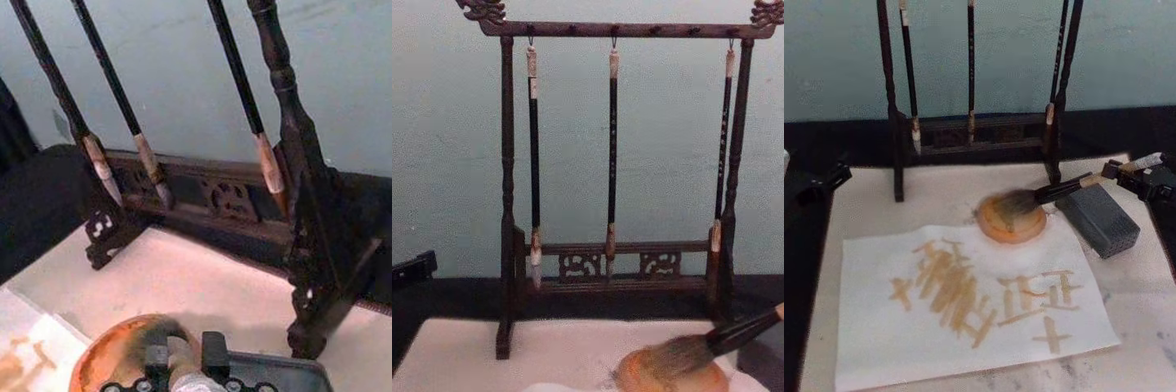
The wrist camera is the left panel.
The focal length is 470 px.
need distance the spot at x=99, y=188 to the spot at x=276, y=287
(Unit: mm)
Best guess: 205 mm.
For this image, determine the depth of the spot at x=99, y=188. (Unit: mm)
464 mm.
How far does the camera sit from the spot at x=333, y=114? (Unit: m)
Depth: 0.435 m.
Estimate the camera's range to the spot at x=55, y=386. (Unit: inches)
13.8 in.
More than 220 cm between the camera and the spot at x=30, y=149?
No.
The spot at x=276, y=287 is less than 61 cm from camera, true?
Yes.
